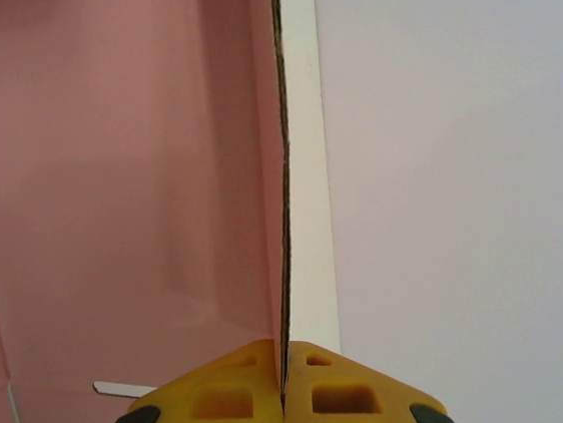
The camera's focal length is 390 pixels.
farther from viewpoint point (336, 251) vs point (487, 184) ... point (336, 251)
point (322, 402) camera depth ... 3 inches
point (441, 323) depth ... 16 inches
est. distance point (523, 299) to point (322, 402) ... 14 inches
